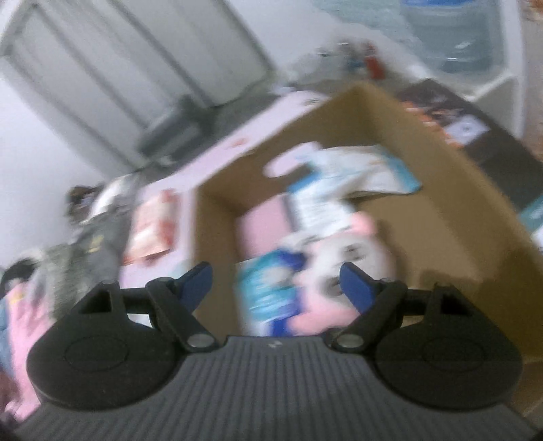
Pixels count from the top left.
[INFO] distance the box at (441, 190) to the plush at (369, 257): 10.8 centimetres
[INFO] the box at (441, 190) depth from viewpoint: 22.3 centimetres
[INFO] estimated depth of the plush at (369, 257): 21.8 centimetres
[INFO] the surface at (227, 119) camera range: 207.9 centimetres
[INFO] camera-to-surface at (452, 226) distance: 23.2 centimetres
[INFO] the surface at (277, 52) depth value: 179.7 centimetres
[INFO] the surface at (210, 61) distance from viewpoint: 198.2 centimetres
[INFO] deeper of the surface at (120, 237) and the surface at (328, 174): the surface at (120, 237)
